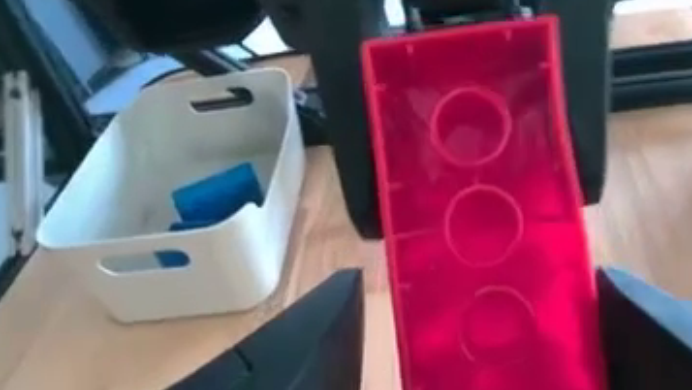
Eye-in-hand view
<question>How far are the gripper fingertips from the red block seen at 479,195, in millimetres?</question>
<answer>The fingertips are 18 mm from the red block seen at 479,195.</answer>
